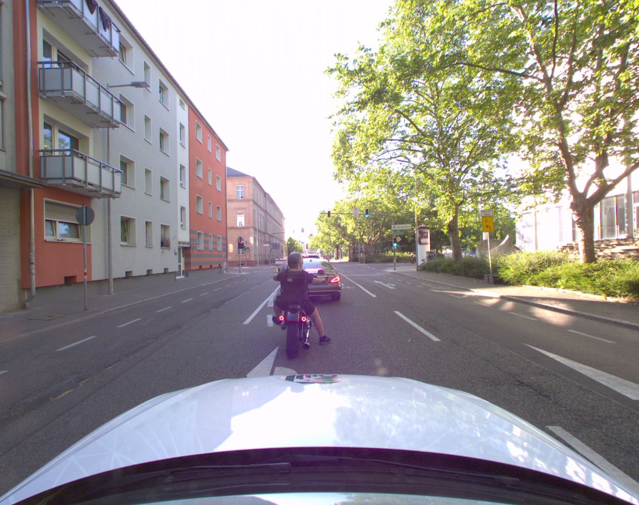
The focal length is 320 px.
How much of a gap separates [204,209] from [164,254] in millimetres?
7843

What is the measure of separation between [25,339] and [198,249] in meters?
17.3

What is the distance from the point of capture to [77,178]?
979 cm

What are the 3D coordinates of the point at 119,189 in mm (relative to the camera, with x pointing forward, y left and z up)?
(12048, 7809, 2409)

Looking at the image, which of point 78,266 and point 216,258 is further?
point 216,258

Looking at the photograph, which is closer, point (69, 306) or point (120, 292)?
point (69, 306)

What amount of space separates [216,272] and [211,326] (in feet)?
72.9

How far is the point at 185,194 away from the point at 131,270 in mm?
8330

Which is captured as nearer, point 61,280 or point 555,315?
point 555,315

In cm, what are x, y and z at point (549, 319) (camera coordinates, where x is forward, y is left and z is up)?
(762, -533, -155)

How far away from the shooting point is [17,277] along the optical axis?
9017mm

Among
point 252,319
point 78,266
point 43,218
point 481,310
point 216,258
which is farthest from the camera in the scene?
point 216,258

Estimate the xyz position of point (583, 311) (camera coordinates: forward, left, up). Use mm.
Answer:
(8360, -6686, -1467)

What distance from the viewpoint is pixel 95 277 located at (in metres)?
12.1

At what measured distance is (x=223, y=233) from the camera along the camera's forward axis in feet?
98.6

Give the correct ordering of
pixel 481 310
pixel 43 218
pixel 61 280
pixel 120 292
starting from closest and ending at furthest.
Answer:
pixel 481 310
pixel 43 218
pixel 61 280
pixel 120 292

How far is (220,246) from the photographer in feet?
97.0

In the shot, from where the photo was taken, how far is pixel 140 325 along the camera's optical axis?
24.3 feet

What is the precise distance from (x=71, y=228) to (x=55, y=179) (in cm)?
280

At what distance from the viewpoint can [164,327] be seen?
7.16 meters

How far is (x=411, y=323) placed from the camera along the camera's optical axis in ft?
23.2

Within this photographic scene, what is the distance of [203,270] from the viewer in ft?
81.5

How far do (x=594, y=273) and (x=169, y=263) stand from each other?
19.4 m
